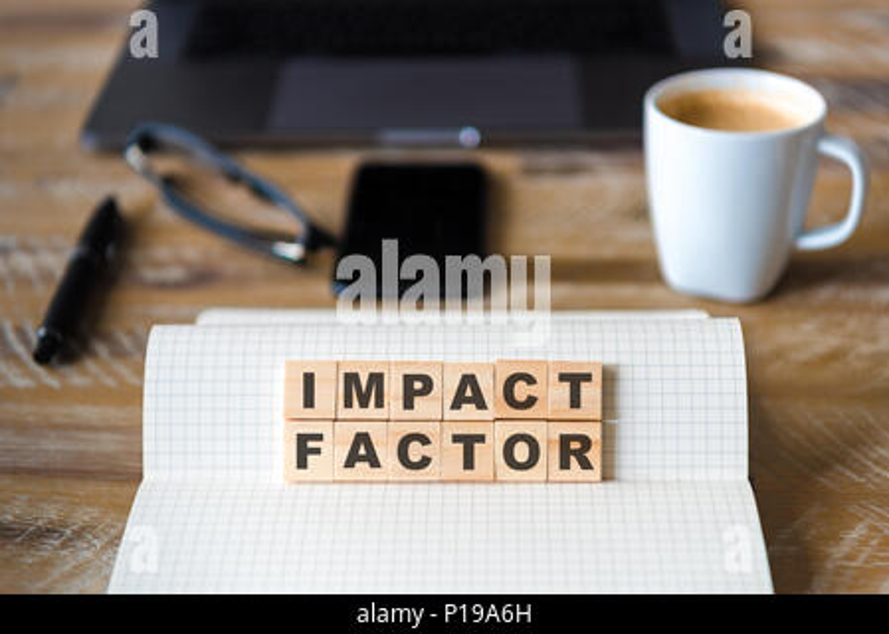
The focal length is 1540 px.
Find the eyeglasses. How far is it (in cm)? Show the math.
Location: (218, 181)
Endpoints: (129, 135), (313, 250)
Size in pixels = √((313 - 129)² + (250 - 135)²) = 217 px
True size ≈ 10.5 cm
Distance from the camera = focal length · true size / size in pixels = 1540 · 10.5 / 217 = 74.5 cm
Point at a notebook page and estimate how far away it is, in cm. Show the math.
Location: (448, 528)
Endpoints: (145, 480), (745, 468)
Size in pixels = √((745 - 145)² + (480 - 468)²) = 600 px
True size ≈ 21.4 cm
Distance from the camera = focal length · true size / size in pixels = 1540 · 21.4 / 600 = 54.9 cm
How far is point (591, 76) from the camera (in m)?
0.808
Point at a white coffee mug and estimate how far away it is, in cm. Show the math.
Location: (739, 187)
Endpoints: (693, 294), (789, 78)
Size in pixels = √((789 - 693)² + (294 - 78)²) = 236 px
True size ≈ 9.7 cm
Distance from the camera = focal length · true size / size in pixels = 1540 · 9.7 / 236 = 63.3 cm
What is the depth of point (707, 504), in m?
0.545
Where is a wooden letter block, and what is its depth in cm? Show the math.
Location: (468, 391)
Endpoints: (468, 363), (468, 419)
Size in pixels = 419 - 363 = 56 px
True size ≈ 2.0 cm
Distance from the camera = focal length · true size / size in pixels = 1540 · 2.0 / 56 = 55.0 cm
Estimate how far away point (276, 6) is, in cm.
87.9
